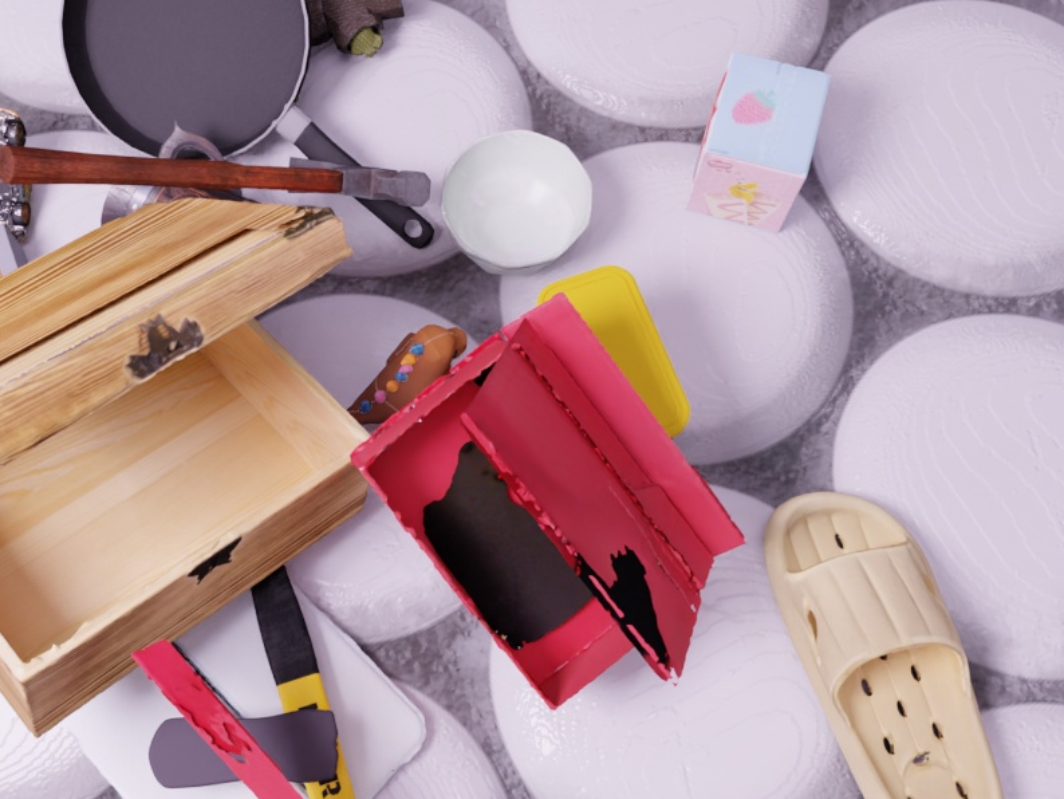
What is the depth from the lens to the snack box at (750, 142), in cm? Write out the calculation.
Opposite edges: (779, 62), (739, 223)
Real span parallel to the image plane ≈ 12.9 cm
Apparent span = √((779 - 739)² + (223 - 62)²) = 166 px
Focal length ≈ 1230 px
Distance = focal length · real span / apparent span = 1230 · 12.9 / 166 = 95.6 cm
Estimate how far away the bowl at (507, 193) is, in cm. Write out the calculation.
Opposite edges: (440, 202), (593, 202)
Real span parallel to the image plane ≈ 11.9 cm
Apparent span = 593 - 440 = 153 px
Distance = focal length · real span / apparent span = 1230 · 11.9 / 153 = 95.7 cm
